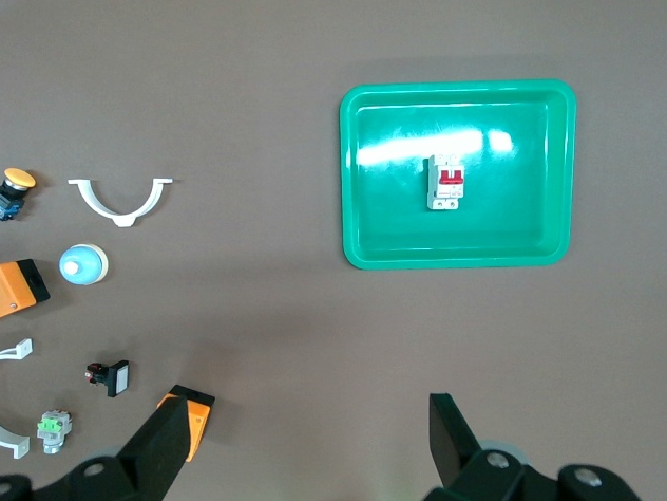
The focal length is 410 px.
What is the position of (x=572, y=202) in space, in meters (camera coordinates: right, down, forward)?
(0.361, -0.073, 0.611)

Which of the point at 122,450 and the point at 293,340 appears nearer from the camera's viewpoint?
the point at 122,450

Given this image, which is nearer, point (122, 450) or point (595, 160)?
point (122, 450)

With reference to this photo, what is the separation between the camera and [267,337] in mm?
654

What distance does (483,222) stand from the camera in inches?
24.40

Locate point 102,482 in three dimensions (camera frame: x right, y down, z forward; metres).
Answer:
(-0.056, 0.056, 0.098)

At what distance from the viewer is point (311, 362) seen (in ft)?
2.15

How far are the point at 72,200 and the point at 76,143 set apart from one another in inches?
3.46

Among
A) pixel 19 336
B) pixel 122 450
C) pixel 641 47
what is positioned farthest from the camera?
pixel 19 336

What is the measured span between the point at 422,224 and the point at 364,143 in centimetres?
15.1

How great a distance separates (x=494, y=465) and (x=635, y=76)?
0.70 m

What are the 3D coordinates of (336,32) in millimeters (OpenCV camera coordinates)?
(4, -316, 590)

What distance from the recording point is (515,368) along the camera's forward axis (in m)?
0.65

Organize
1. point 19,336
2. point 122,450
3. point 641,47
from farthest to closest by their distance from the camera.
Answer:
point 19,336, point 641,47, point 122,450

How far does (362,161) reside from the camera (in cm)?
61.3

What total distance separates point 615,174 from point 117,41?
766 millimetres

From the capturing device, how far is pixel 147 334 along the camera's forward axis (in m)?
0.66

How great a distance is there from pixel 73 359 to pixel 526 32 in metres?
0.87

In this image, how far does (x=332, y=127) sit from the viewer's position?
0.61m

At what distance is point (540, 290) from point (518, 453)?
0.28 meters

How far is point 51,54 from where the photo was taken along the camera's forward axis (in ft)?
1.99

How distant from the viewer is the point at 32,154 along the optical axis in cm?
62.8
